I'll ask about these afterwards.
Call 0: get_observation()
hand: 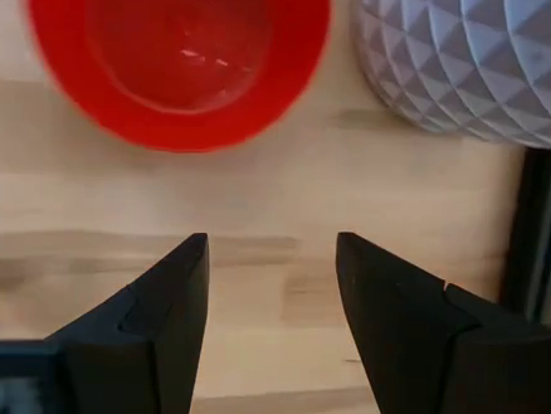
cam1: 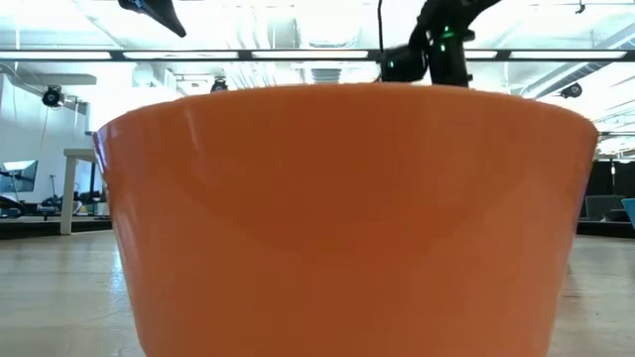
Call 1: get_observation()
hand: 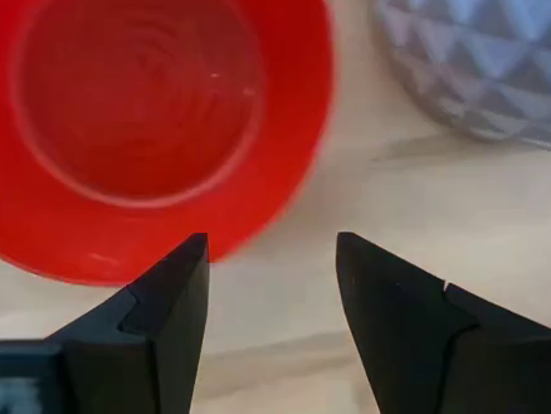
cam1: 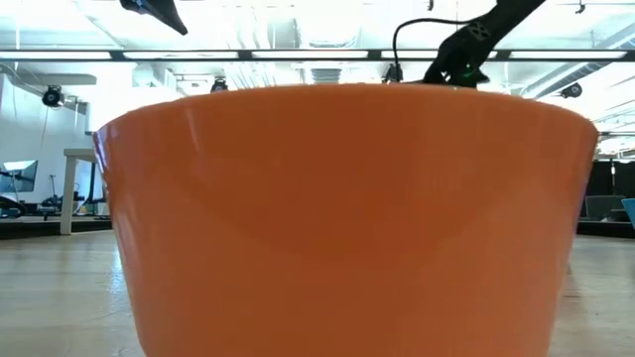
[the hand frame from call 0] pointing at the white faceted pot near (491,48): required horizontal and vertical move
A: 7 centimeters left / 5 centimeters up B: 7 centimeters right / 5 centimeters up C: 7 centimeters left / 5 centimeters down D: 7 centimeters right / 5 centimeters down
B
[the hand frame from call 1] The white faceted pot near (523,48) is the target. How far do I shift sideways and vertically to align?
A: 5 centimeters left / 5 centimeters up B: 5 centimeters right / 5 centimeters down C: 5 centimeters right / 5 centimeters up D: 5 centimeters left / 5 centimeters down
C
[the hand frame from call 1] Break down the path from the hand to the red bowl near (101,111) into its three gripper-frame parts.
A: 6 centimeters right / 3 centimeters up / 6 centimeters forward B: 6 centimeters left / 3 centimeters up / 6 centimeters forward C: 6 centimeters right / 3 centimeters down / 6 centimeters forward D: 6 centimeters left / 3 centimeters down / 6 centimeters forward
B
